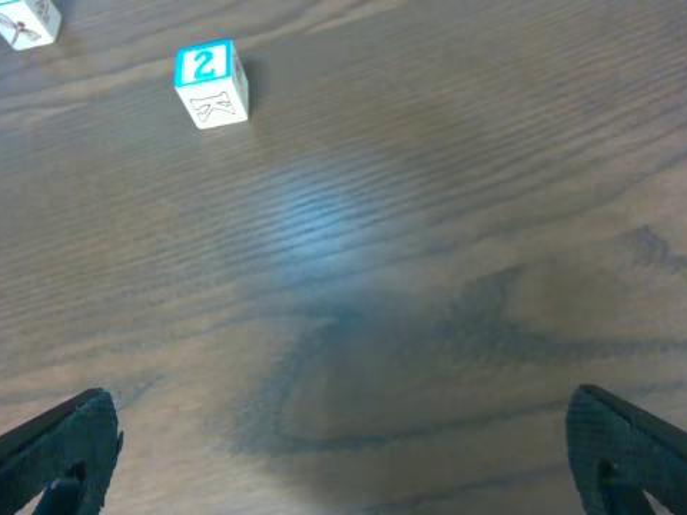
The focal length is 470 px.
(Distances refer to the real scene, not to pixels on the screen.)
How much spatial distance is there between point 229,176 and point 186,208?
2.7 centimetres

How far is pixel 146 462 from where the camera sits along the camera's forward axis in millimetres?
179

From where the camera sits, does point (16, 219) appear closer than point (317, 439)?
No

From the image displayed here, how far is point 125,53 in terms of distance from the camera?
29.0cm

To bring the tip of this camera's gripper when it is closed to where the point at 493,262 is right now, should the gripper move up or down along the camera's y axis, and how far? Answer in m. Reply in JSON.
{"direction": "up", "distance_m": 0.032}

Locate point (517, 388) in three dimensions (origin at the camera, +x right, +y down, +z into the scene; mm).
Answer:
(65, 49, 175)

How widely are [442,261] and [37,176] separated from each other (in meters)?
0.223

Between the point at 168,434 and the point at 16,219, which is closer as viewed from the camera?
the point at 168,434

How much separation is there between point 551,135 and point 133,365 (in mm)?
217

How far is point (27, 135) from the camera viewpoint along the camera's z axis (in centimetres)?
26.8

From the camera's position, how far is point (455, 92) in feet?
0.789

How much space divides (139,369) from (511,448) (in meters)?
0.151

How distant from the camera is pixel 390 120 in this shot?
23.8 centimetres

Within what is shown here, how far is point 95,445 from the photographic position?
88 mm

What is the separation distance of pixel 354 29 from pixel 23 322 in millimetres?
234

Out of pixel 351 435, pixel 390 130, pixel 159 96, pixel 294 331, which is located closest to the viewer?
pixel 351 435

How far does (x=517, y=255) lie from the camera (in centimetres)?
19.8

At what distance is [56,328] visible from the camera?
20.9 centimetres

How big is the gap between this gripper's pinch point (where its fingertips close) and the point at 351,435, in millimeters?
86

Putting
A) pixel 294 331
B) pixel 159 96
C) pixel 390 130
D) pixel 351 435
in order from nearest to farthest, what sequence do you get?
pixel 351 435 < pixel 294 331 < pixel 390 130 < pixel 159 96

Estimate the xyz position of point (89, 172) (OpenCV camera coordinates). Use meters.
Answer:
(-0.138, -0.046, 0.248)

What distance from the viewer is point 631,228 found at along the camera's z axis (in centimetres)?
19.6

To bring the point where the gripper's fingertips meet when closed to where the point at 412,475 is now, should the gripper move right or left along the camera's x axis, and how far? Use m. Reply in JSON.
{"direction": "right", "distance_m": 0.027}

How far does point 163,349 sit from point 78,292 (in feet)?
0.184

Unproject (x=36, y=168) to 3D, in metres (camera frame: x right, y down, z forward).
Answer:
(-0.172, -0.050, 0.255)

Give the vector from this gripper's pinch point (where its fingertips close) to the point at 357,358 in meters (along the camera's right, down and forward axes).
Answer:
(0.007, 0.006, 0.092)
